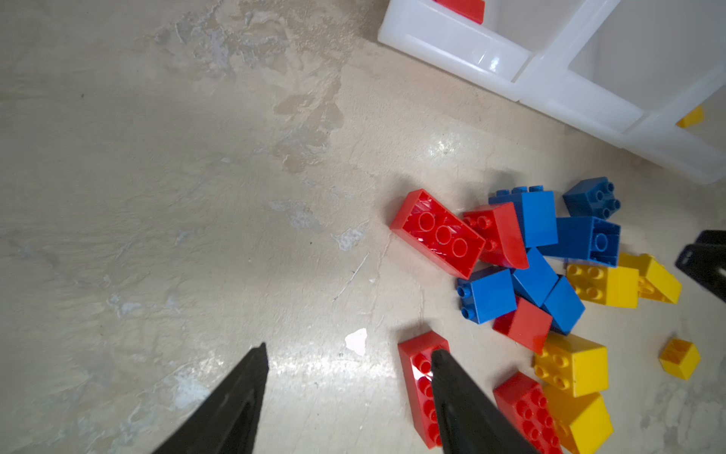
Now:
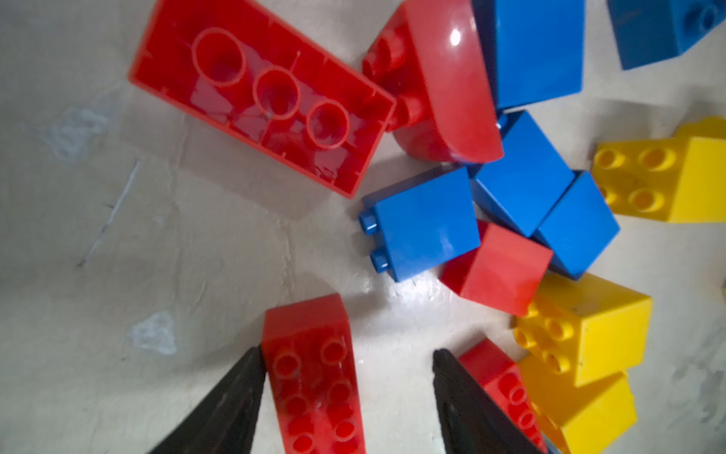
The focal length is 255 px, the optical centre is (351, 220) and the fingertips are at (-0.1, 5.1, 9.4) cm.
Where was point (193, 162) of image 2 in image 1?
[389, 255]
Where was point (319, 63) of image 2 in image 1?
[457, 224]
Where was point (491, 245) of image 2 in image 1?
[522, 309]
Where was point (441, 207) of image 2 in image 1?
[498, 287]
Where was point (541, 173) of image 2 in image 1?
[543, 274]
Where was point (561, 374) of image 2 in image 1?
[565, 389]
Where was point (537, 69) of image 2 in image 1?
[539, 233]
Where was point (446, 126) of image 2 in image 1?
[506, 253]
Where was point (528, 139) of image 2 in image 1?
[535, 258]
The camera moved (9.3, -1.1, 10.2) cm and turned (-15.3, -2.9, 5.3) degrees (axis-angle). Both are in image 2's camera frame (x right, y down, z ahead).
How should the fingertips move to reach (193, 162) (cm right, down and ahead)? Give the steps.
In image 1: (389, 255)
Lens distortion: small
Corrected for the turn = (389, 255) rotated by (15.3, 2.9, -5.3) degrees = (402, 182)
Shift in x = 402 − 193 = 209 px
Pixels from centre = 402 − 351 = 51 px
Depth = (focal length × move right − pixels from centre × move ahead) / shift = (255 × 9.3 − 51 × 10.2) / 209 = (2371.5 − 520.2) / 209 = 1851.3 / 209 = 8.9 cm
Right of the camera = (x − centre x) × depth / focal length = (193 − 351) × 8.9 / 255 = -5.5 cm
Down from the camera = (y − centre y) × depth / focal length = (162 − 220) × 8.9 / 255 = -2.0 cm
From the fingertips = (right, down, depth) − fingertips = (-5.5, -2.0, 8.9) − (-0.1, 5.1, 9.4) = (-5.4, -7.1, -0.5) cm
Between the fingers? no
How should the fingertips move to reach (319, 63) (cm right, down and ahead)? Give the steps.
In image 1: (457, 224)
Lens distortion: small
Corrected for the turn = (457, 224) rotated by (15.3, 2.9, -5.3) degrees = (474, 143)
Shift in x = 474 − 319 = 155 px
Pixels from centre = 474 − 351 = 123 px
Depth = (focal length × move right − pixels from centre × move ahead) / shift = (255 × 9.3 − 123 × 10.2) / 155 = (2371.5 − 1254.6) / 155 = 1116.9 / 155 = 7.2 cm
Right of the camera ≈ -0.9 cm
Down from the camera ≈ -4.1 cm
From the fingertips = (right, down, depth) − fingertips = (-0.9, -4.1, 7.2) − (-0.1, 5.1, 9.4) = (-0.8, -9.2, -2.2) cm
Between the fingers? no
